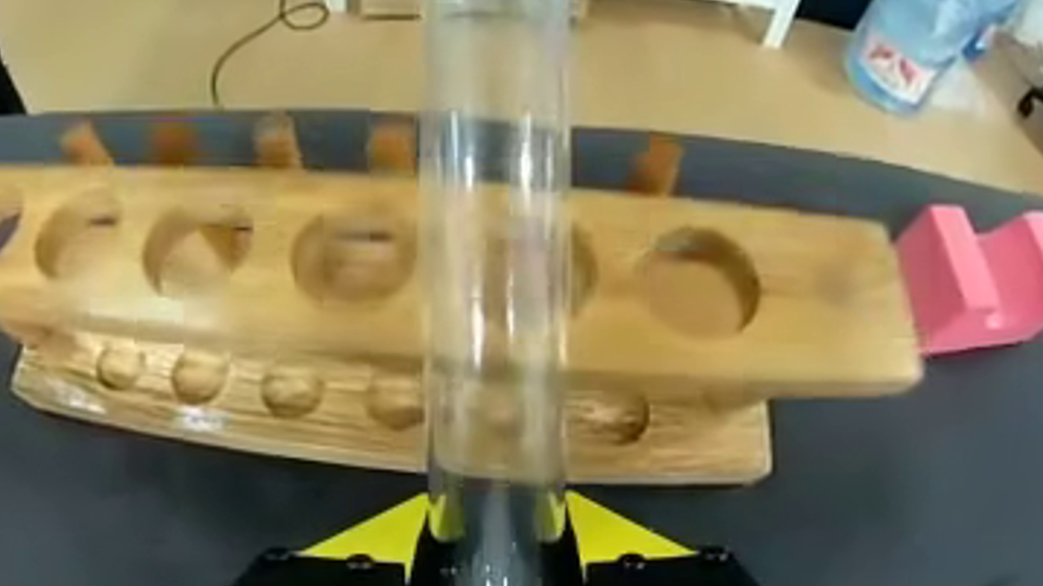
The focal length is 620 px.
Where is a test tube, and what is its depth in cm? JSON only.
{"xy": [493, 129], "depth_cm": 9.2}
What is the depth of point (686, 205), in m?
0.110
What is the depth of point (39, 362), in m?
0.156
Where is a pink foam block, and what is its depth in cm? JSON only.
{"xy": [980, 290], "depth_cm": 16.3}
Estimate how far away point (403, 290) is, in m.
0.092
